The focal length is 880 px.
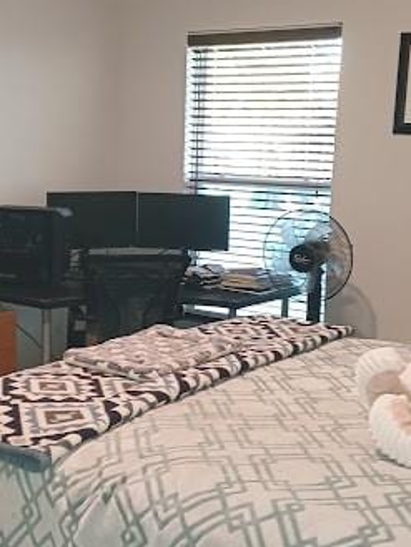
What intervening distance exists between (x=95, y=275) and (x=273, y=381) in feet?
5.49

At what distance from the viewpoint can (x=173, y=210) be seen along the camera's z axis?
4.57 m

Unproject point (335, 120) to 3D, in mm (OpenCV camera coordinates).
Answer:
(641, -759, 4405)

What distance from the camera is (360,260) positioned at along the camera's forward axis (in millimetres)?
4387

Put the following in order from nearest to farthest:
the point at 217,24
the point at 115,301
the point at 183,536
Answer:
the point at 183,536
the point at 115,301
the point at 217,24

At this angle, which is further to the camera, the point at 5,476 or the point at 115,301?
the point at 115,301

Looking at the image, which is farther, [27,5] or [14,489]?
[27,5]

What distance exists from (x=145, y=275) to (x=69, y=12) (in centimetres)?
166

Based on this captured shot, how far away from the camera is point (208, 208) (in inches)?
180

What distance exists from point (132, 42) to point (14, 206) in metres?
1.39

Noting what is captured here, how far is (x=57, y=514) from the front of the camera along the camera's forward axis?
66.6 inches

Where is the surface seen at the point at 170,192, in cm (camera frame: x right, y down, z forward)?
(-20, -46, 495)

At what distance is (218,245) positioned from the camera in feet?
14.9

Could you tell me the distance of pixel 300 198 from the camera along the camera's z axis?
4.62 m

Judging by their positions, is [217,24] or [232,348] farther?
[217,24]

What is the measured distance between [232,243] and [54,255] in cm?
121

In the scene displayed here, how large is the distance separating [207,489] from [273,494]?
0.41 feet

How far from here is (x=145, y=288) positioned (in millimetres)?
3921

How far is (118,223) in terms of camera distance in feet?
14.9

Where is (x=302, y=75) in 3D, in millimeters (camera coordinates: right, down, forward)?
(490, -1011, 4533)

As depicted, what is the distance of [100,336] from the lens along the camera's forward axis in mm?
4038

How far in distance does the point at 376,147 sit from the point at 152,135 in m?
1.33

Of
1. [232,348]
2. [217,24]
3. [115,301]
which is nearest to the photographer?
[232,348]
